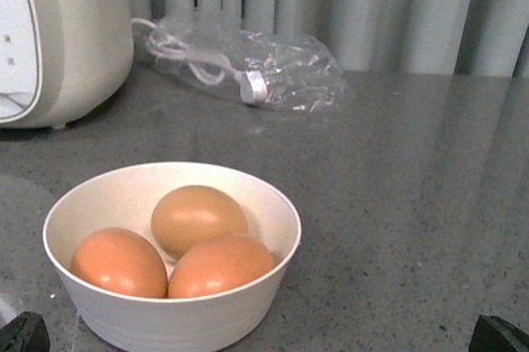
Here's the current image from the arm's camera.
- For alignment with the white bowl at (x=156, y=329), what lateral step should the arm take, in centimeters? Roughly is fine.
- Approximately 3 centimeters left.
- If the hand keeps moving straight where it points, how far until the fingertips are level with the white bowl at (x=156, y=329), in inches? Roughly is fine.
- Roughly 3 inches ahead of the tips.
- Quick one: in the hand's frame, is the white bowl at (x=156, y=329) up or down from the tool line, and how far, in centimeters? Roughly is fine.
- In the gripper frame, the vertical correction needed to align with the white bowl at (x=156, y=329) is 7 centimeters down.
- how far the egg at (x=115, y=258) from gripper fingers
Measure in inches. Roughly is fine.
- The fingertips are 5 inches from the egg at (x=115, y=258).
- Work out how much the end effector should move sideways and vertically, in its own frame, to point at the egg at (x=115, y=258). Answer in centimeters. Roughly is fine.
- To line the gripper up with the egg at (x=115, y=258) in its own frame, it should move 5 centimeters left and 6 centimeters down.
